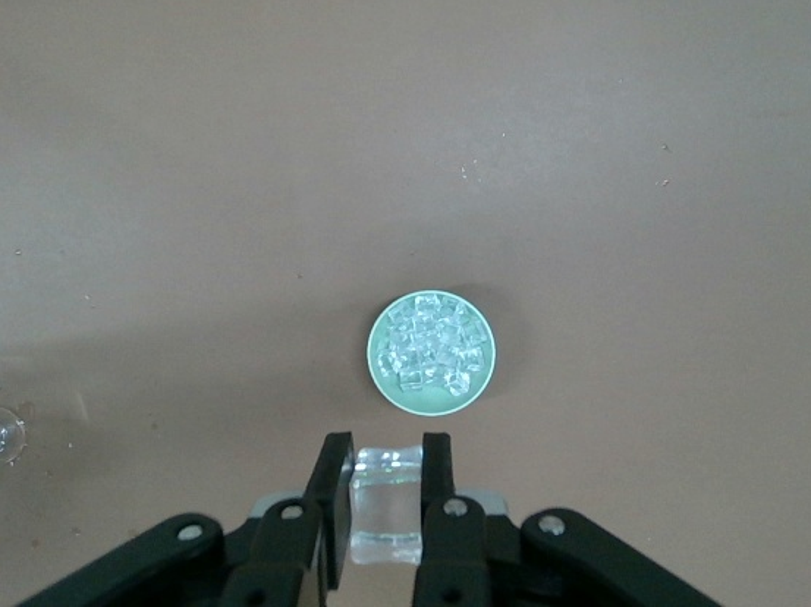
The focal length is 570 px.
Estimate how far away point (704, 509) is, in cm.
65.5
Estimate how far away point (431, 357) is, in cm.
61.1
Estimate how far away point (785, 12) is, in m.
0.605
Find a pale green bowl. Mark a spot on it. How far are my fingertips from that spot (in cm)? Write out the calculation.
Where the fingertips would meet: at (386, 464), depth: about 16.4 cm
Pale green bowl: at (428, 402), depth: about 61.3 cm
Ahead = object depth - fingertip depth = 61.3 - 16.4 = 44.9 cm
Right of the fingertips: about 1.6 cm
Down from the fingertips: about 9.7 cm
Straight-line distance = sqrt(ahead^2 + right^2 + down^2) = sqrt(44.9^2 + 1.6^2 + 9.7^2) = 46.0 cm
